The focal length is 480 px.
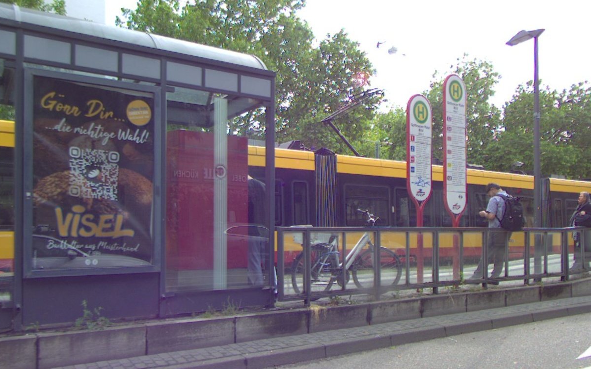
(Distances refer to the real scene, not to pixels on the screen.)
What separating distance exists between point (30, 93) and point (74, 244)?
4.55ft

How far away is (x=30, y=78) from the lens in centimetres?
424

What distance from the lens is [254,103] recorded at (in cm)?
588

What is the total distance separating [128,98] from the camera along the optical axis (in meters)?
4.80

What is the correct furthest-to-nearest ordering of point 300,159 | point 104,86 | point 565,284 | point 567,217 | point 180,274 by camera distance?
point 300,159 → point 567,217 → point 565,284 → point 180,274 → point 104,86

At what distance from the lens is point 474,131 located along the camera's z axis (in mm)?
62402

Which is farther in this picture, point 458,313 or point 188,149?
point 458,313

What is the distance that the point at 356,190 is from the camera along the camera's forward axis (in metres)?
17.8

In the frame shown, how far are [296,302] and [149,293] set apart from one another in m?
1.93

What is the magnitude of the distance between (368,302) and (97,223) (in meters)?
3.53

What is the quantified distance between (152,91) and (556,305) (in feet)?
23.3

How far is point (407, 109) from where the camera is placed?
24.6 ft

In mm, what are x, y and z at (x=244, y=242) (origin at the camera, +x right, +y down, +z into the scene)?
(-649, 697, 5976)

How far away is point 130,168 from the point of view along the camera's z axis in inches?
192

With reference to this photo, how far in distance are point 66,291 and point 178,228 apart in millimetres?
1354

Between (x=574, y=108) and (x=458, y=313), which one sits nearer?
(x=458, y=313)

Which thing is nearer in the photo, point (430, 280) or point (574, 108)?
point (430, 280)

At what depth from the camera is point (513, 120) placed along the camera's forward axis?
62049mm

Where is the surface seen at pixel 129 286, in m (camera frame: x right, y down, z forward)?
(-1.67, 0.99, 4.68)

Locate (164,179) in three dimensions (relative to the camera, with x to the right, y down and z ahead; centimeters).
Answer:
(-147, -5, 532)

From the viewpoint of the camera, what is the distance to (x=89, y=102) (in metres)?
4.56

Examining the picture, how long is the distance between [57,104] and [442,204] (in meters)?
5.79

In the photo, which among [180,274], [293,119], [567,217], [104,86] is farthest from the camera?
[293,119]
